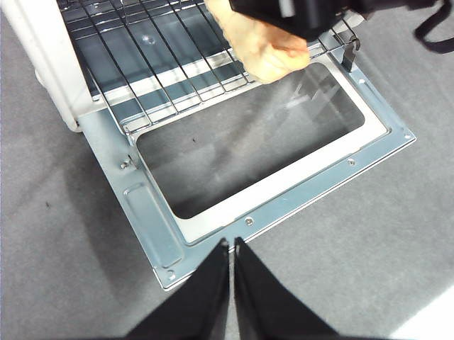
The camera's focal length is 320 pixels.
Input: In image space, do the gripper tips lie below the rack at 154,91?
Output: yes
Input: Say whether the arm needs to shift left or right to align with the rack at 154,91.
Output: left
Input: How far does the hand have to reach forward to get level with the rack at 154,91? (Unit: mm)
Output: 194
